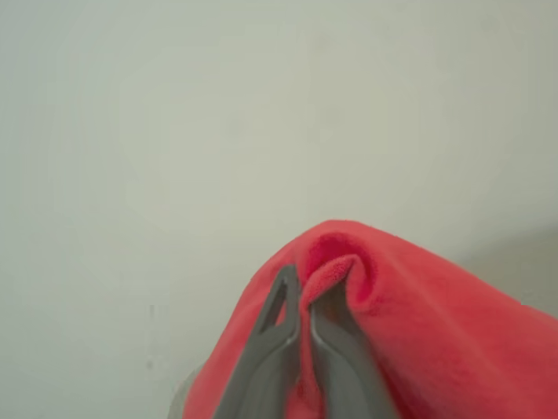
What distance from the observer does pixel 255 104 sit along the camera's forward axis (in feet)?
1.668

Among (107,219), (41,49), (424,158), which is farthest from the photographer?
(424,158)

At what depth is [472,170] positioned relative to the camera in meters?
0.604

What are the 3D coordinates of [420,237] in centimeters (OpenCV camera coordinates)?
(23.6, 4.5, 61.4)

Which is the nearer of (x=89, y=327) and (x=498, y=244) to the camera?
(x=89, y=327)

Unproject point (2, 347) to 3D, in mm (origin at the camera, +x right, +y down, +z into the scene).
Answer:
(-372, 185, 520)

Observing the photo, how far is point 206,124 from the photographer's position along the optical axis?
50.2 cm

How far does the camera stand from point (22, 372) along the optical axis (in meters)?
0.534

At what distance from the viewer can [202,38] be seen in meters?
0.475

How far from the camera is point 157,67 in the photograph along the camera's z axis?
0.474 metres

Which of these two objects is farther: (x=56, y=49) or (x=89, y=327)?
(x=89, y=327)

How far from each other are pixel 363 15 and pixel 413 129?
0.165m

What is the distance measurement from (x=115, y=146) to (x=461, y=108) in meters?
0.480

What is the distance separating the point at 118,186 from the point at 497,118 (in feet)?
1.837

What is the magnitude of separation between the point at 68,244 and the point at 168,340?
19.2cm

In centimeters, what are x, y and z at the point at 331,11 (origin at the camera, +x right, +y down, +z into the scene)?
(6.6, -24.1, 49.6)

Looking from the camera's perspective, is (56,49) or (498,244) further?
(498,244)

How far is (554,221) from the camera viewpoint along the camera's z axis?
67.4 centimetres

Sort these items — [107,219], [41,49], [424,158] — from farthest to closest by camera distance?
[424,158] > [107,219] > [41,49]

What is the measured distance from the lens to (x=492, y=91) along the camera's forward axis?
57.4cm

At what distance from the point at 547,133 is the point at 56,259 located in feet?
2.525

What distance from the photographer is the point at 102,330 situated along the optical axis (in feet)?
1.785

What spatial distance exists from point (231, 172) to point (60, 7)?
9.54 inches
